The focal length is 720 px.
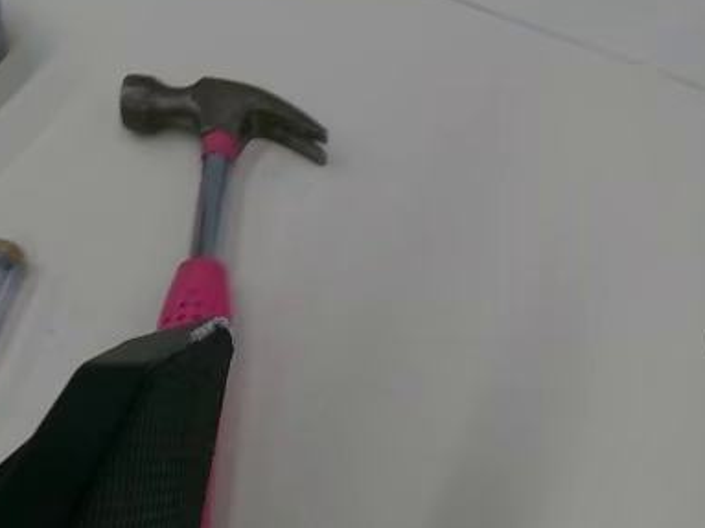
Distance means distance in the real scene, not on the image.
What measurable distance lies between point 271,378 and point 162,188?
80mm

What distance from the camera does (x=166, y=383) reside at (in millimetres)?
79

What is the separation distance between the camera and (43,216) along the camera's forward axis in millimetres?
243

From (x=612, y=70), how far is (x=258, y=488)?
218 mm

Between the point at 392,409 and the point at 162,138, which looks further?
the point at 162,138

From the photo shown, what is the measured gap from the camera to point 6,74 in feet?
0.902

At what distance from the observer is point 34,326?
0.729 feet

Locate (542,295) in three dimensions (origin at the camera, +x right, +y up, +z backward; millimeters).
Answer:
(63, -10, -233)

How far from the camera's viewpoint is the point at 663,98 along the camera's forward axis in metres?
0.287

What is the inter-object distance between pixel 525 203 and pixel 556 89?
0.207 ft

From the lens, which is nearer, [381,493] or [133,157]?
[381,493]

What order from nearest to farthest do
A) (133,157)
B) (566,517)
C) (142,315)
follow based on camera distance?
(566,517) → (142,315) → (133,157)

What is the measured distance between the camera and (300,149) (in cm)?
26.0

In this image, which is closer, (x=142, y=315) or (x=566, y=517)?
(x=566, y=517)

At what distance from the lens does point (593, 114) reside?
280 millimetres

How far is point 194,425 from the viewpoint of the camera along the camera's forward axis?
3.46 inches

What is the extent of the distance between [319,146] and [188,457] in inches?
7.36

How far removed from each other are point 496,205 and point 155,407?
19.4cm

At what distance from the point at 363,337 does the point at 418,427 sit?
0.108 ft

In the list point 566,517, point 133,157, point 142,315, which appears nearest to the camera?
point 566,517

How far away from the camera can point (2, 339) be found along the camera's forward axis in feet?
0.721

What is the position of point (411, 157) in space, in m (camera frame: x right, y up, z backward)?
(0.022, 0.039, -0.263)

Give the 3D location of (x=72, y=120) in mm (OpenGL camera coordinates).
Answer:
(-98, 51, -265)
